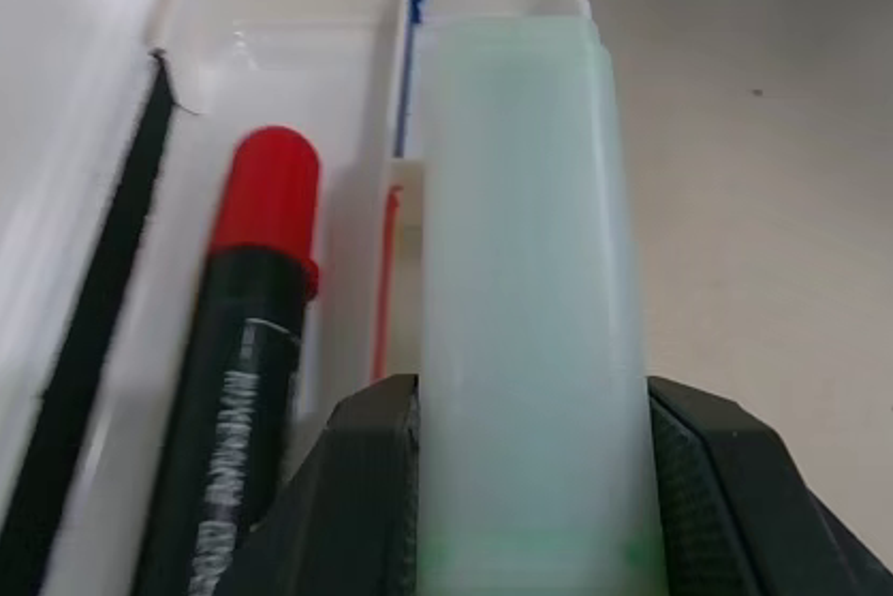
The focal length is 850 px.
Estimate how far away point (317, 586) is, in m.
0.062
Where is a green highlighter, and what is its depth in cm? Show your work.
Position in the image: (526, 475)
Opposite edges: (421, 432), (650, 432)
Size in pixels = 650 - 421 = 229 px
Physical size ~ 2.3 cm
Depth = focal length * physical size / size in pixels = 850 * 2.3 / 229 = 8.5 cm
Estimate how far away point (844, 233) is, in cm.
16.2
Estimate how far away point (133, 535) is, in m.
0.135
